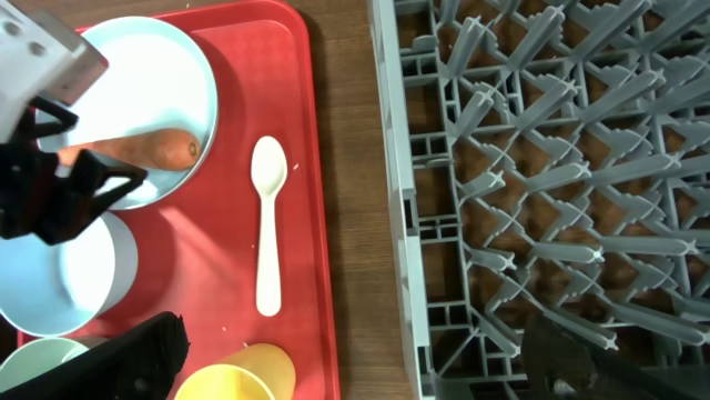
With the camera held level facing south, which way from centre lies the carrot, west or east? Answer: east
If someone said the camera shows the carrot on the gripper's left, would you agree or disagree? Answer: agree
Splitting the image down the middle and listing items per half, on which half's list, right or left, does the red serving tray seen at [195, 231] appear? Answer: left
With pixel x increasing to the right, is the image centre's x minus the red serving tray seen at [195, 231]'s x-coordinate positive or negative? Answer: positive
